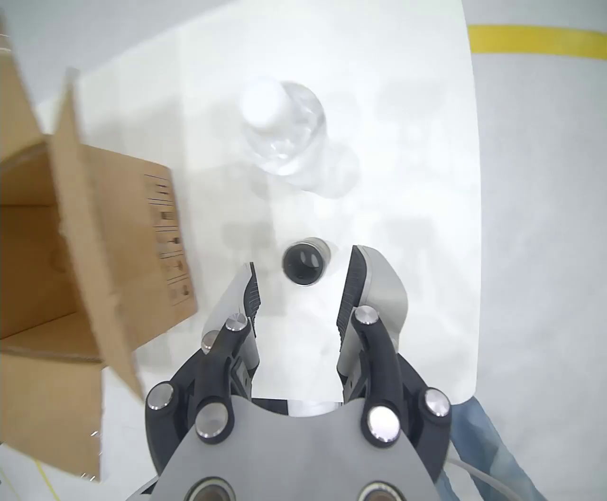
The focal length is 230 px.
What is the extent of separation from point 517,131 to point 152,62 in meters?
1.056

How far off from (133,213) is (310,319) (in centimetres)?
27.6

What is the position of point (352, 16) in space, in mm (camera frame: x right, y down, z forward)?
(69, -298, 257)

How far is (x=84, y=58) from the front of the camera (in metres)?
0.995

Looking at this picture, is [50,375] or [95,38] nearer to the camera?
[50,375]

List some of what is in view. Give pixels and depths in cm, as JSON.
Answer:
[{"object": "small dark cylinder", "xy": [303, 265], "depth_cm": 24.7}]

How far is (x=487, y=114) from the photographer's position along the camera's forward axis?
2.380ft

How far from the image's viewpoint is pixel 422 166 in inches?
10.88

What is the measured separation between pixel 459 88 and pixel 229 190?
0.323 metres

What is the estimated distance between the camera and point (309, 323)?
350mm

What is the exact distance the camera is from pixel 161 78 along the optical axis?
32.8 cm

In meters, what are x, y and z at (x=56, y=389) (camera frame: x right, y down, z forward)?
(-0.278, 0.151, 0.251)

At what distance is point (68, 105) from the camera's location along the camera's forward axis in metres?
0.143

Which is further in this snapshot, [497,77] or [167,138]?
[497,77]

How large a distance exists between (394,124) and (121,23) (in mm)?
1473

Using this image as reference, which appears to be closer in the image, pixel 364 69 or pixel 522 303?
pixel 364 69

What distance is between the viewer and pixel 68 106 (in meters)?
0.143

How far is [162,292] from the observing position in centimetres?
31.9
